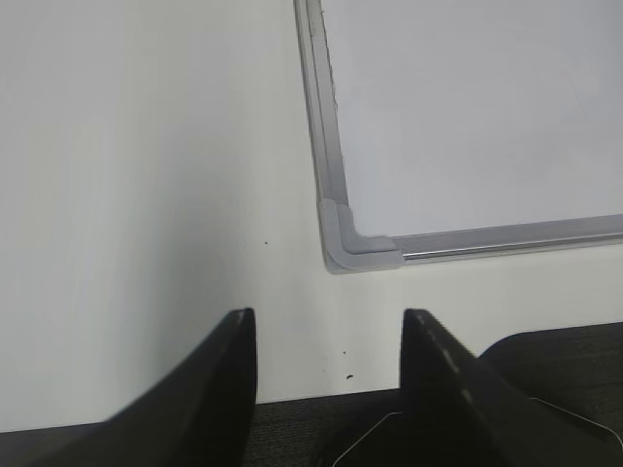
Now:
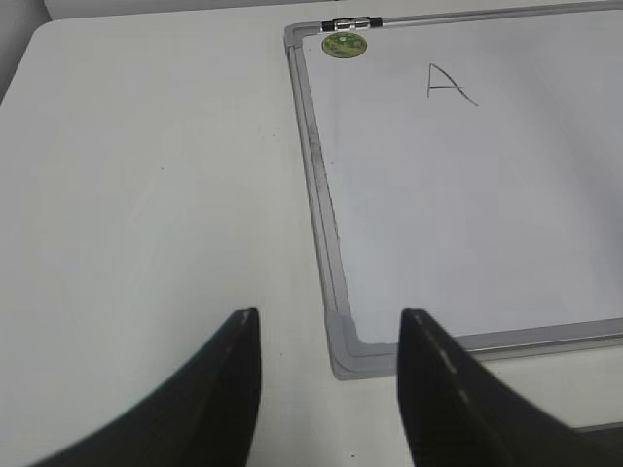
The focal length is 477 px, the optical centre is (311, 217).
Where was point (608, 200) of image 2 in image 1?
out of view
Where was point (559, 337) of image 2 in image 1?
[575, 231]
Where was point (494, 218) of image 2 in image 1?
[522, 85]
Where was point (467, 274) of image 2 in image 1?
[483, 157]
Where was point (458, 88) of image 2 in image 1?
out of view
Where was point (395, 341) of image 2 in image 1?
[396, 234]
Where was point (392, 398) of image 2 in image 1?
[389, 295]
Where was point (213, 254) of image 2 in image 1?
[185, 124]
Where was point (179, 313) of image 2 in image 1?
[150, 198]
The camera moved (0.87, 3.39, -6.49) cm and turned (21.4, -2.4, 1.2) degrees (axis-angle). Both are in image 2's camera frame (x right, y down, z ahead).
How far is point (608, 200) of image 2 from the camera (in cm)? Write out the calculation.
Match in image 1: out of view, so can't triangulate
Depth: about 43.6 cm
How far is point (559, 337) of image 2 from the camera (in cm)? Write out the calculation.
Match in image 1: (575, 231)
Lens distortion: small
Corrected for the turn = (575, 231) rotated by (-21.4, 2.4, -1.2) degrees = (628, 417)
Parallax in y = 417 - 337 = 80 px
Pixels from centre = 417 - 217 = 200 px
Depth = (focal length * move down - pixels from centre * move ahead) / parallax = (477 * 3.39 - 200 * (-6.49)) / 80 = (1617.03 - (-1298)) / 80 = 2915.03 / 80 = 36.4 cm
